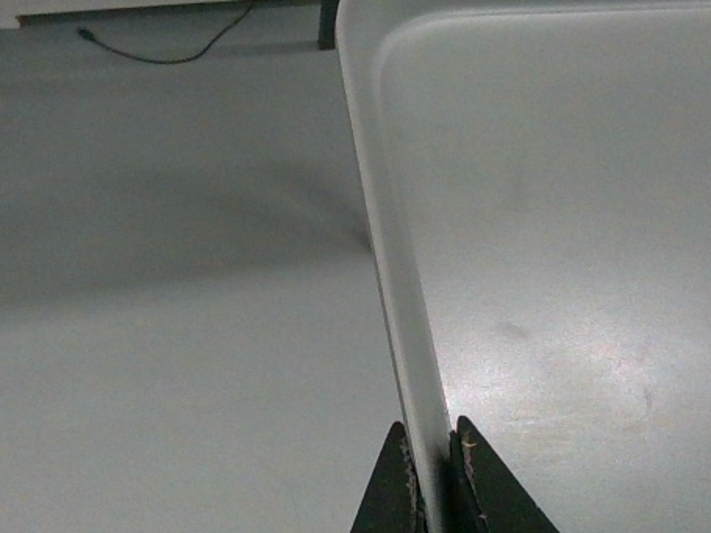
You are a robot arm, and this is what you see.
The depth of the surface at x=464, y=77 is 13.9 centimetres.
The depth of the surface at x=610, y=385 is 11.2 centimetres.
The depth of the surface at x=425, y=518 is 8.6 centimetres.
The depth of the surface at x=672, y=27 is 15.1 centimetres.
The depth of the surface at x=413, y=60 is 14.1 centimetres.
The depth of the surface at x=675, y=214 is 13.1 centimetres.
